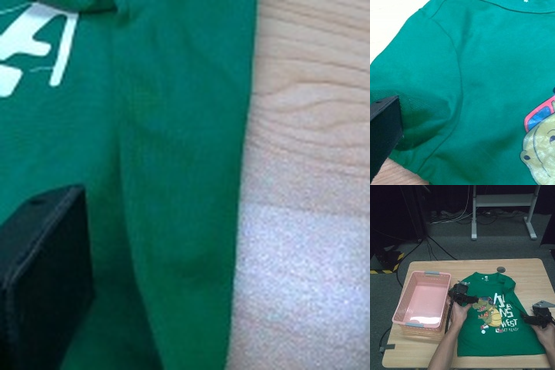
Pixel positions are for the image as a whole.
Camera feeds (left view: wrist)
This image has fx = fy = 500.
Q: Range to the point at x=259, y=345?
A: 9.7 centimeters
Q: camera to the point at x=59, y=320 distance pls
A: 7.4 centimeters
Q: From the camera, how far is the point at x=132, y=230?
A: 8.8 centimeters
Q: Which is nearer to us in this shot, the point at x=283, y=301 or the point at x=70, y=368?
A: the point at x=70, y=368
